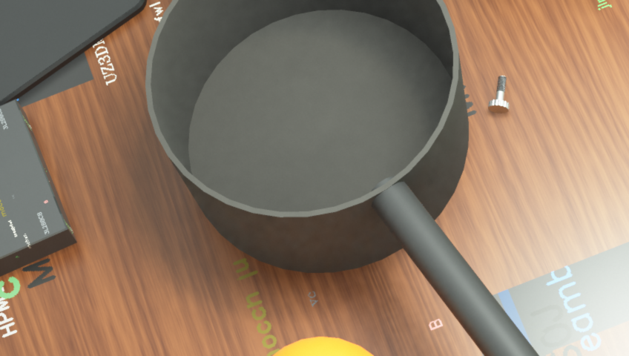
Q1. How much distance lies between the bolt at 499,101 and the pot at 324,136, point to point? Tell me briefly.
A1. Straight-line distance, the bolt at 499,101 to the pot at 324,136: 0.10 m.

Q2. How much distance lies between pixel 49,177 and pixel 581,82, point to point? Tell me briefly.
A2. Straight-line distance, pixel 49,177 to pixel 581,82: 0.31 m.

Q3. How much distance lies between pixel 555,206 and pixel 219,220, point to point? Tell me briefly.
A3. Straight-line distance, pixel 555,206 to pixel 219,220: 0.19 m.

Q4. How much distance lies between pixel 232,104 and pixel 405,295, point to point? Tell me briefly.
A4. Straight-line distance, pixel 232,104 to pixel 405,295: 0.16 m.

Q5. The pot at 324,136: less than 0.6 m from camera?
A5. No.

